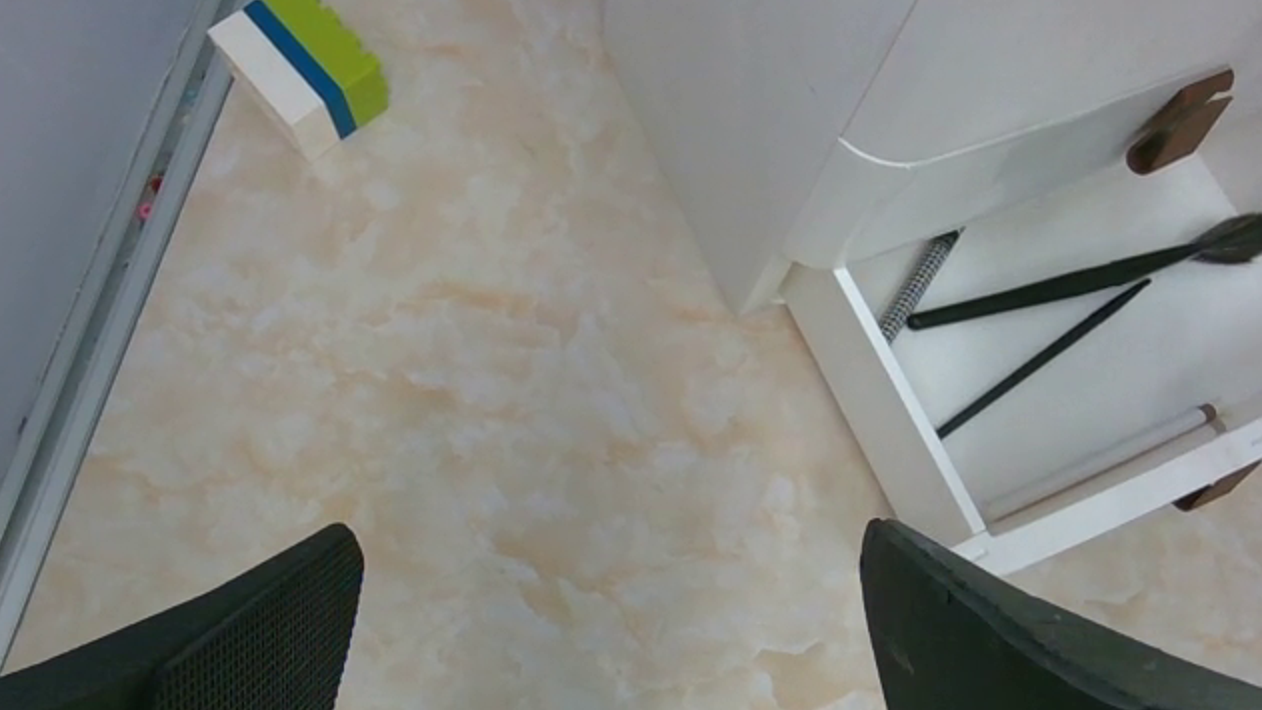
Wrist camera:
(1) Tell me how wide the sponge at (305, 65) is. Give it in cm. Round it.
Solution: 7 centimetres or so.
